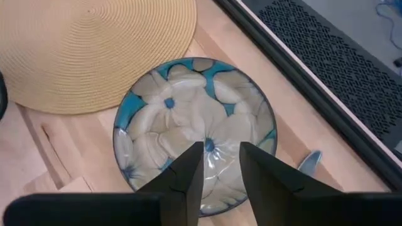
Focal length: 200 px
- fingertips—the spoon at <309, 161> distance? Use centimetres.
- ~22.6 centimetres.
